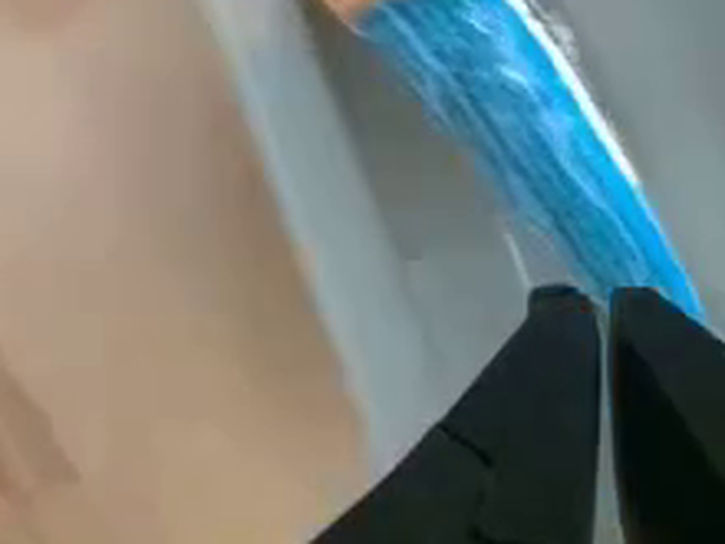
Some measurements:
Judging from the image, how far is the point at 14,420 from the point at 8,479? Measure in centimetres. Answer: Approx. 1.2 cm.
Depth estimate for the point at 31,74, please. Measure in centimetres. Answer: Approx. 21.5 cm.
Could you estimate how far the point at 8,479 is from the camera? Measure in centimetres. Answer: Approx. 23.2 cm.
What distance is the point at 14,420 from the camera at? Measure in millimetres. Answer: Approx. 230 mm.
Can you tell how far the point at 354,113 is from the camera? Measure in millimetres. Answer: Approx. 215 mm.
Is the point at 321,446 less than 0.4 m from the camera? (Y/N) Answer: Y.
